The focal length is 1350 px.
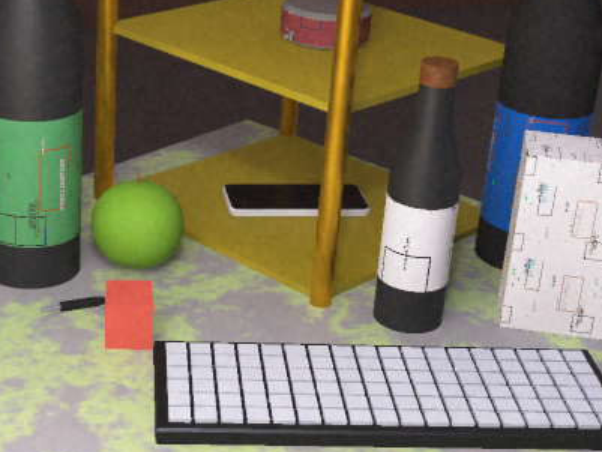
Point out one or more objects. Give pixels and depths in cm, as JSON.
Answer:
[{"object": "can", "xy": [317, 21], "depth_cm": 124.2}, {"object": "bottle", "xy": [542, 77], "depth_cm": 119.9}, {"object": "block", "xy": [128, 314], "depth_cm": 107.3}, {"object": "box", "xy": [568, 235], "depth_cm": 113.4}]

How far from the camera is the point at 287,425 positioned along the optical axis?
979 mm

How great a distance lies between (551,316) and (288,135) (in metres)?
0.48

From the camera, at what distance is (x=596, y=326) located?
1164mm

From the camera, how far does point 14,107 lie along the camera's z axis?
109.8cm

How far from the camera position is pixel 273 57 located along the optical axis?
4.021 feet

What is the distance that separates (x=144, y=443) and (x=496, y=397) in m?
0.27

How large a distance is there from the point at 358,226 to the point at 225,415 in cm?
39.1

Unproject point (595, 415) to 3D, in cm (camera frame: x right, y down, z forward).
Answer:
(22.2, 14.3, 102.9)

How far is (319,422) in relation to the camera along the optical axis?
3.226 ft

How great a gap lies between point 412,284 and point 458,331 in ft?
0.22

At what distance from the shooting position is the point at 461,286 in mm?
1243

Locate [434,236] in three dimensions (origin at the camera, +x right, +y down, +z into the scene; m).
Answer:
(0.110, 0.009, 1.116)

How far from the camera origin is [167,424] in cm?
96.7

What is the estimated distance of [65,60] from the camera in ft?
3.60
